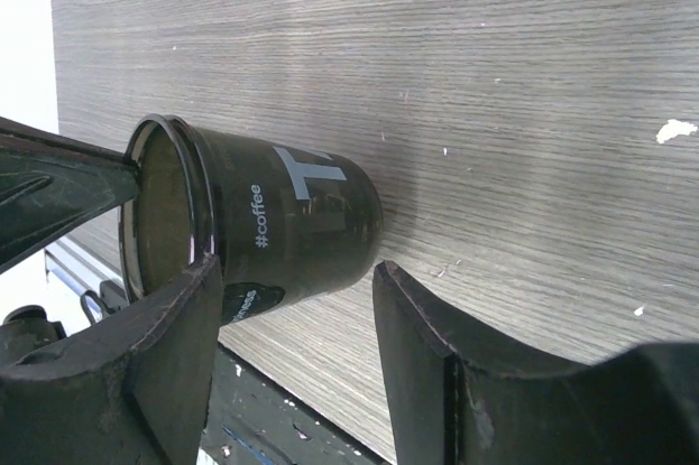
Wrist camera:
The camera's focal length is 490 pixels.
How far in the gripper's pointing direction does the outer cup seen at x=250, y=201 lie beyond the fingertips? That'd be 2.8 centimeters.
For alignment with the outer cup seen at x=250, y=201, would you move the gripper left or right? Left, as far as I can tell.
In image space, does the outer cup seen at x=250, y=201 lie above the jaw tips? Yes.
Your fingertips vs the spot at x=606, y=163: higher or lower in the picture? In the picture, the fingertips appear lower than the spot at x=606, y=163.
